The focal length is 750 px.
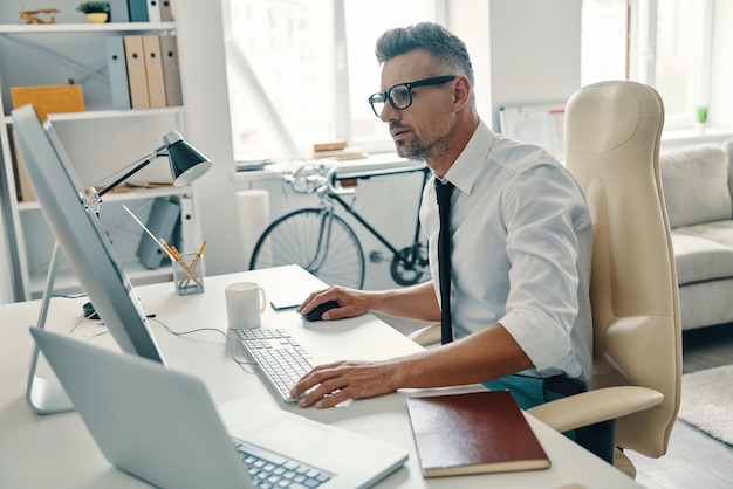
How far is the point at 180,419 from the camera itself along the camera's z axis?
722 mm

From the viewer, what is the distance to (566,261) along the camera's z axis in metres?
1.35

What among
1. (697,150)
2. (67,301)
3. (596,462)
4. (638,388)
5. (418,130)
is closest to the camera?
(596,462)

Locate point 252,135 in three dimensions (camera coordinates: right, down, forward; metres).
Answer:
(-0.64, -0.62, 4.21)

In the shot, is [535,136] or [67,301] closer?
[67,301]

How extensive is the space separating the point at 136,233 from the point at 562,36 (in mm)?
2657

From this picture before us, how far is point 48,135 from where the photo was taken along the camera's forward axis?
0.90 metres

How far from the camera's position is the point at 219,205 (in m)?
3.86

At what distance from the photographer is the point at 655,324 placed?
143cm

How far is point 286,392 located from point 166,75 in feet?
7.77

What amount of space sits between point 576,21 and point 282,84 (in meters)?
1.77

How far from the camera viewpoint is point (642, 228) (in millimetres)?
1491

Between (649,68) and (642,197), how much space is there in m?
4.06

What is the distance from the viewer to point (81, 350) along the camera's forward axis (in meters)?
0.81

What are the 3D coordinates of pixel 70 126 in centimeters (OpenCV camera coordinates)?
(-140, -56, 354)

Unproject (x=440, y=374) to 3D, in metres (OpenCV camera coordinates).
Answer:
(0.12, 0.21, 1.22)

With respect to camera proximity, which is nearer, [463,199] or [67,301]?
[463,199]

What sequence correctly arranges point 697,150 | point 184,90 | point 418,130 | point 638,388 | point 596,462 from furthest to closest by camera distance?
point 697,150
point 184,90
point 418,130
point 638,388
point 596,462

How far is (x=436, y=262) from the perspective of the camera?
171cm

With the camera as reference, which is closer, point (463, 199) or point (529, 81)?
point (463, 199)

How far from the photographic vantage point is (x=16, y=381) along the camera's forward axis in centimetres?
138

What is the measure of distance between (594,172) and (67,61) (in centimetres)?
275

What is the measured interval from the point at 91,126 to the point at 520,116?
2327mm
